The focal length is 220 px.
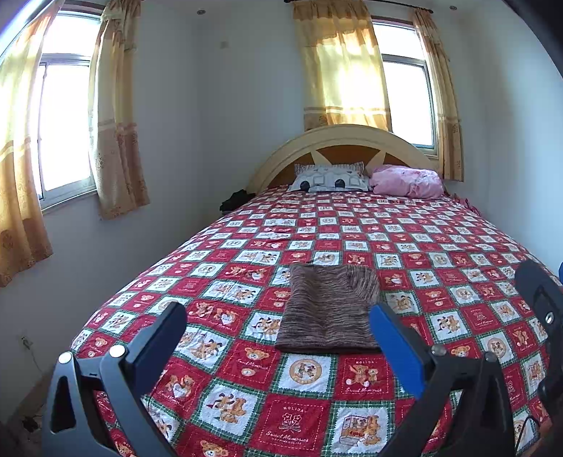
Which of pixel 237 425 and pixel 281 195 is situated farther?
pixel 281 195

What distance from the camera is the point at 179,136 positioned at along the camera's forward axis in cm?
173.3

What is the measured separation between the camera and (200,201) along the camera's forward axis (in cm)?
207.3

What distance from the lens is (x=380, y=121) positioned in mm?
1646

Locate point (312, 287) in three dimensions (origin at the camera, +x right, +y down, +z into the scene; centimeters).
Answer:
(6.8, 12.8, 46.3)

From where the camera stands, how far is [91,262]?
3.055ft

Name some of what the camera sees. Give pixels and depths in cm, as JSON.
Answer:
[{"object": "red patchwork quilt", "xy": [445, 247], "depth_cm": 63.0}, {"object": "brown knitted garment", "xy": [330, 312], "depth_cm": 39.7}]

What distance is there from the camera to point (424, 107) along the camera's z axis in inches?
60.56

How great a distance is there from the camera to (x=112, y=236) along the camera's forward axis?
1098mm

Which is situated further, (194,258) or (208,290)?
(194,258)

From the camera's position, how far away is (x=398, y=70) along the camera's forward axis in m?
1.48

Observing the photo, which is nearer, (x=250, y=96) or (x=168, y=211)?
(x=168, y=211)

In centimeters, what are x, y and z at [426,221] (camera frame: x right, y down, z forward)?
(68.9, -4.4, 87.4)

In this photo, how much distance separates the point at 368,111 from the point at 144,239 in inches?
83.23

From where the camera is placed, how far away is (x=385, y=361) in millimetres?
281

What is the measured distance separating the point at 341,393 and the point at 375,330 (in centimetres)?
23.7

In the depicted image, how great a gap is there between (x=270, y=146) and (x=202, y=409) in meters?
2.04

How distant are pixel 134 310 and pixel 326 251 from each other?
580 millimetres
